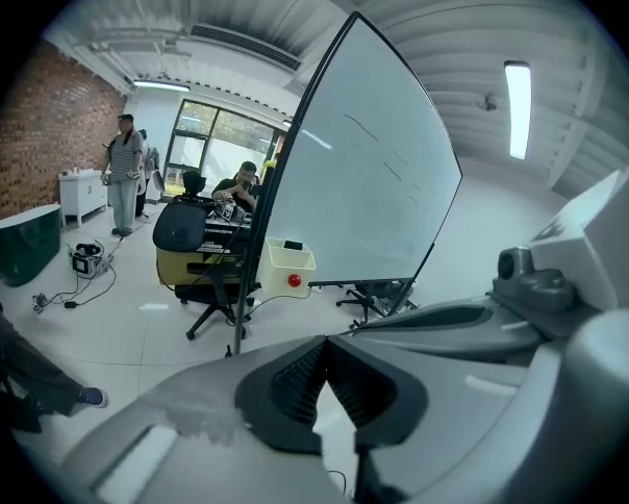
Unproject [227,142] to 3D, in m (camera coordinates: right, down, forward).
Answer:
(-1.745, -2.197, 2.550)

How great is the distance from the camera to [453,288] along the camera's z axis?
5.824 feet

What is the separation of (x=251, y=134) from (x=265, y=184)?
140.35 inches

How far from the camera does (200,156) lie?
236.6cm

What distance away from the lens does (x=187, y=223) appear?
1.996 feet

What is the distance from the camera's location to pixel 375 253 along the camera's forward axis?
0.644 m

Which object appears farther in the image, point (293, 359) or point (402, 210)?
point (402, 210)

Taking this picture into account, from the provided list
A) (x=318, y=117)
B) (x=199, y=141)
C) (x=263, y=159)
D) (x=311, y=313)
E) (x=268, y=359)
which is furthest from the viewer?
(x=263, y=159)

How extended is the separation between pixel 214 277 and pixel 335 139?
31.95 inches

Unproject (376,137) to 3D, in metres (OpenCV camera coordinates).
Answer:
(0.181, -0.338, 0.386)

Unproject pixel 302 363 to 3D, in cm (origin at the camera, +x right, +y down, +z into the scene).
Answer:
(-0.7, 6.0, 7.3)

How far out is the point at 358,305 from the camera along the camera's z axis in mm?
2005

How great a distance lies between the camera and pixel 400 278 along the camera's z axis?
0.914 metres

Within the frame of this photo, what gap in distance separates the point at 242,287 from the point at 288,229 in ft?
0.677

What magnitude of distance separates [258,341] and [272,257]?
101.4 centimetres

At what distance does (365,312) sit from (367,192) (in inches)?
67.54

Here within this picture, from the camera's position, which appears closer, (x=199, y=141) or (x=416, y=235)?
(x=416, y=235)

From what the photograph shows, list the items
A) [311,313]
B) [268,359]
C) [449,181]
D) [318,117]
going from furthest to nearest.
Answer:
[311,313] > [449,181] > [318,117] > [268,359]

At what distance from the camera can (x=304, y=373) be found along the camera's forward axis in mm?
75

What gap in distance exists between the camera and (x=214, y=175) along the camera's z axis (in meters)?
2.672

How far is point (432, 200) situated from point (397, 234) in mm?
319

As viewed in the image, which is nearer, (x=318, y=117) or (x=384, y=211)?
(x=318, y=117)

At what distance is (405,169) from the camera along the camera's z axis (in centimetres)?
49.6
